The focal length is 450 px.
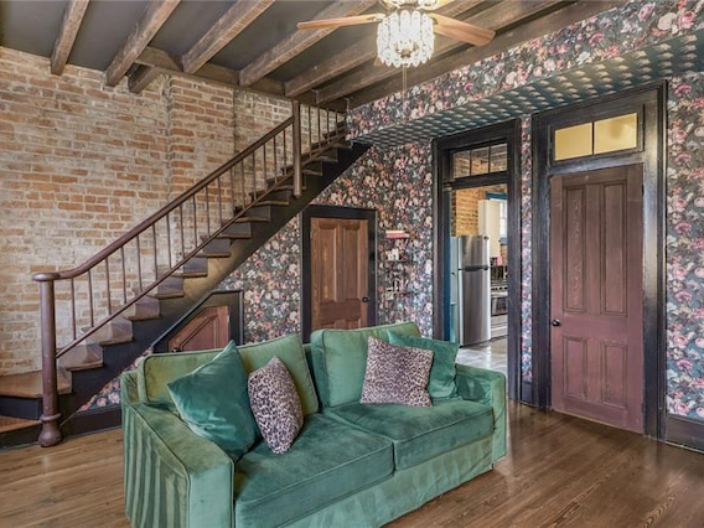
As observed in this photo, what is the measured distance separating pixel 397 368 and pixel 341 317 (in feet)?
8.43

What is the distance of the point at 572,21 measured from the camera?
3.19 metres

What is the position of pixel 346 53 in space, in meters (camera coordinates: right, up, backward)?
(-0.05, 1.87, -4.00)

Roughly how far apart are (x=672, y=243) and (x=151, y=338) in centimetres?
435

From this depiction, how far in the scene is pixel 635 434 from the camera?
3658mm

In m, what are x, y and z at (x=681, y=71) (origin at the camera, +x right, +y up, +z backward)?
(2.40, 1.40, -3.28)

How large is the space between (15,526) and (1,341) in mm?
2133

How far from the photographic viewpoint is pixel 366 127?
506 cm

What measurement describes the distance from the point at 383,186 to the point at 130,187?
9.80 ft

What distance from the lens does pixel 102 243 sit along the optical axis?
4496 millimetres

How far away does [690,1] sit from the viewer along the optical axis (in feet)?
8.73

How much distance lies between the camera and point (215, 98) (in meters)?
4.91

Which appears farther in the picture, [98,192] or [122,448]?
[98,192]

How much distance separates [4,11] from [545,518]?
16.7ft

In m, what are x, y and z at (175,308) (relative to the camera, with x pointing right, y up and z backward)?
(-1.61, -0.40, -4.09)

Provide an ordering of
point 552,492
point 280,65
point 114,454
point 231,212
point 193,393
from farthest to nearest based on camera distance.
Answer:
point 231,212 > point 280,65 > point 114,454 > point 552,492 > point 193,393

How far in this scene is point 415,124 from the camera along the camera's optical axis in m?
4.66

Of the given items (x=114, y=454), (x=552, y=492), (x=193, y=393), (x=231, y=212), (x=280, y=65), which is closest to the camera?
(x=193, y=393)

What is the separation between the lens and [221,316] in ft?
15.1

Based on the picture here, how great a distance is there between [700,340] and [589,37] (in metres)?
2.35

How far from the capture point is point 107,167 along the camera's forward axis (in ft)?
14.8

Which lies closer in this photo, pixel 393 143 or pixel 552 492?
pixel 552 492

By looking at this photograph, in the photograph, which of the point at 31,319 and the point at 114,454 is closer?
the point at 114,454
